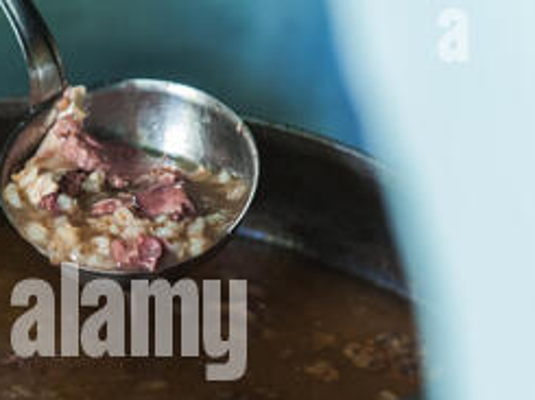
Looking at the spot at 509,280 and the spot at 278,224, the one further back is the spot at 278,224.
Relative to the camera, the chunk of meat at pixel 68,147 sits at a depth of 83.3 centimeters.
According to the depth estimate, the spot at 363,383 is 80.9 centimeters from the camera.
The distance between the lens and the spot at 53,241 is 80.6 centimeters.
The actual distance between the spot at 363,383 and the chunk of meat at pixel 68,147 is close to 16.2 centimeters.
